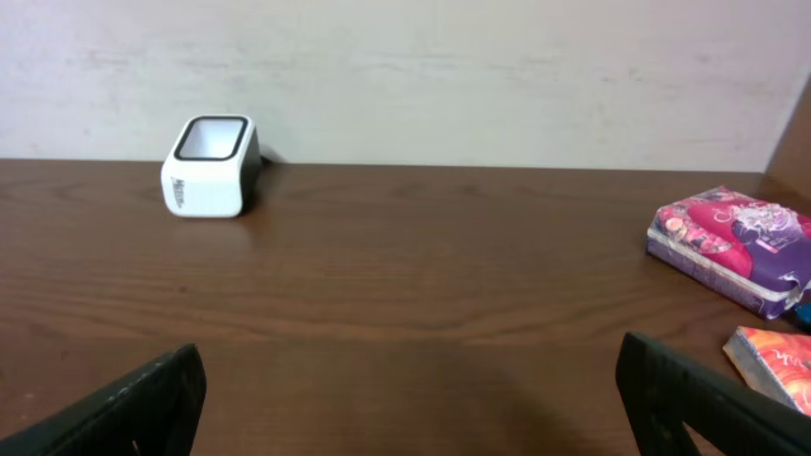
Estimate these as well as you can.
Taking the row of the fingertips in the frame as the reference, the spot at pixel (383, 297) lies above it.
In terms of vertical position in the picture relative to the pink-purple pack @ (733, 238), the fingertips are further down.
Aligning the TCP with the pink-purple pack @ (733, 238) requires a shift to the right.
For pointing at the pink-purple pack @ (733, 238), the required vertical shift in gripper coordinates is down.
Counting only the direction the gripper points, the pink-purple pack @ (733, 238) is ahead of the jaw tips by 10 in.
